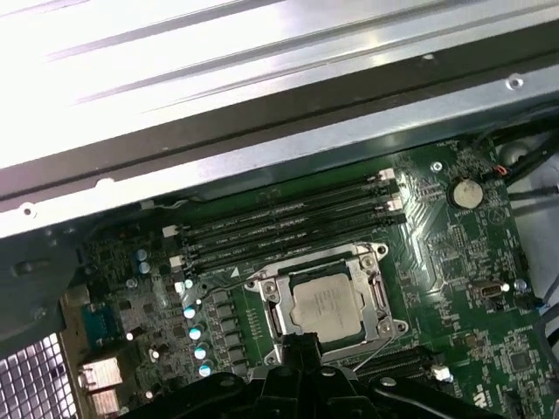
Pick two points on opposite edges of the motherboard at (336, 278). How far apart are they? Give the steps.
Real size: about 30.4 cm
Edges: (86, 278), (528, 278)
Apparent size = 528 - 86 = 442 px
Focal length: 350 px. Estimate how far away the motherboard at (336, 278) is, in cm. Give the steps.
Depth = focal length * real size / apparent size = 350 * 30.4 / 442 = 24.1 cm
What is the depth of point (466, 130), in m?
0.230
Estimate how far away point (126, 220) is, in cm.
23.2
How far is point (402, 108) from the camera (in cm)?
9.2
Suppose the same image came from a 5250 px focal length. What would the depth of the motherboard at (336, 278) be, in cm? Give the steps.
Depth = focal length * real size / apparent size = 5250 * 30.4 / 442 = 361.1 cm
